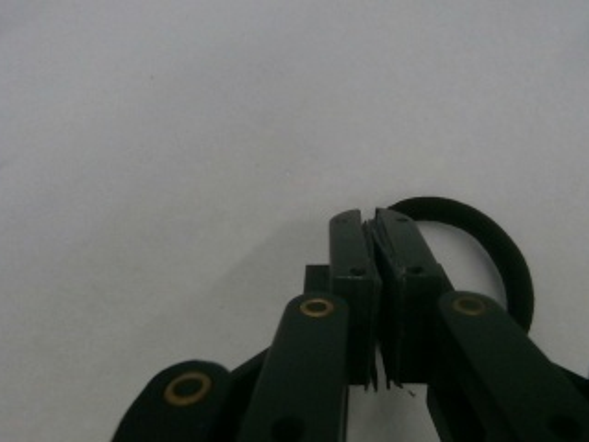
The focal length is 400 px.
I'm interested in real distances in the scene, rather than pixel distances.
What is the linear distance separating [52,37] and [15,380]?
0.12 metres

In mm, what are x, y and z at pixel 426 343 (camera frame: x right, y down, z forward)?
(24, 22, 70)

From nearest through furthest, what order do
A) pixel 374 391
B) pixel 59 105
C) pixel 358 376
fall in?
pixel 358 376
pixel 374 391
pixel 59 105

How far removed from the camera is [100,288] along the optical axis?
0.11 metres

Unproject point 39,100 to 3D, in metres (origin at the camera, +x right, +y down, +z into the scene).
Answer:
(-0.083, -0.040, 0.138)

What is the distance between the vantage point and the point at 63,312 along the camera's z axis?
110mm

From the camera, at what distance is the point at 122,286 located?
113 millimetres

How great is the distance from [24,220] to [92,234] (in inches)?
0.81

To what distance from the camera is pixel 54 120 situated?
134 millimetres

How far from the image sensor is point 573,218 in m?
0.12

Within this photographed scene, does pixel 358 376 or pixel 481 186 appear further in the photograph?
pixel 481 186

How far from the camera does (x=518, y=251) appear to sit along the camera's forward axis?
99 mm

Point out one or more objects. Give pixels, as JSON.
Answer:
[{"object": "ring", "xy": [519, 286]}]

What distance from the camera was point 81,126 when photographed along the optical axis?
13.3 centimetres

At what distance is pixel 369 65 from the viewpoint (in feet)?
0.46

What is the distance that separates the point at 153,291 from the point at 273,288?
32 millimetres

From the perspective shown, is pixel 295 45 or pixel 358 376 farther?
pixel 295 45

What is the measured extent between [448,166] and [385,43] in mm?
55
